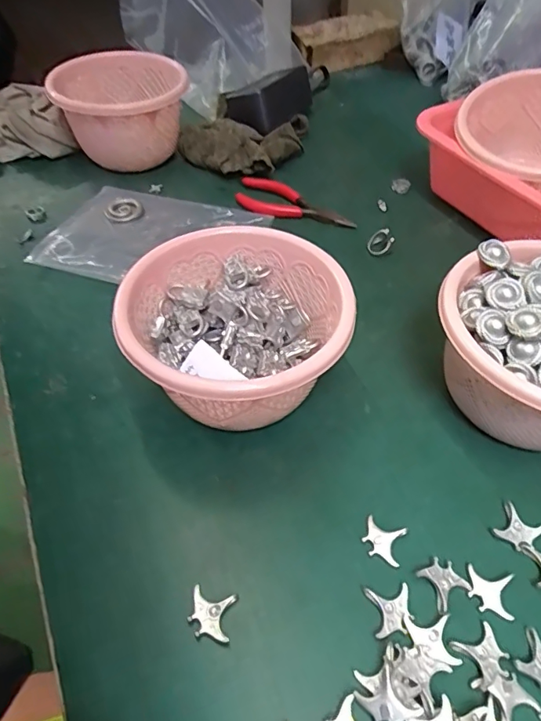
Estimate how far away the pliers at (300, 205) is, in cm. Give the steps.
Opposite edges: (235, 198), (355, 224)
Real size across the line of sight ≈ 13.3 cm
Size in pixels = √((355 - 235)² + (224 - 198)²) = 123 px
Focal length ≈ 480 px
Depth = focal length · real size / size in pixels = 480 · 13.3 / 123 = 51.9 cm
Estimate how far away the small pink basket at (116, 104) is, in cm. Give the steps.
Opposite edges: (44, 89), (187, 89)
Real size across the line of sight ≈ 16.5 cm
Size in pixels = 187 - 44 = 143 px
Depth = focal length · real size / size in pixels = 480 · 16.5 / 143 = 55.4 cm
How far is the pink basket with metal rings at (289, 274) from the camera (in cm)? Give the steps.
Opposite edges: (112, 329), (355, 329)
Real size across the line of sight ≈ 17.0 cm
Size in pixels = 355 - 112 = 243 px
Depth = focal length · real size / size in pixels = 480 · 17.0 / 243 = 33.6 cm
